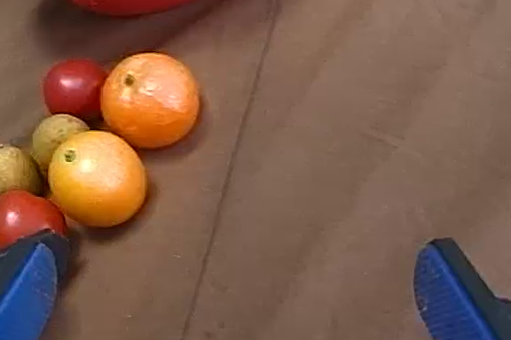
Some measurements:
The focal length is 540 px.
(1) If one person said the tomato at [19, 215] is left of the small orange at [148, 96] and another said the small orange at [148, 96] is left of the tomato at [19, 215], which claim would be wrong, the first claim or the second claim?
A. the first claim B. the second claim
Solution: B
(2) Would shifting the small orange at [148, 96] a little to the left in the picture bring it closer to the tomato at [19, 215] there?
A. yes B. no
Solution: A
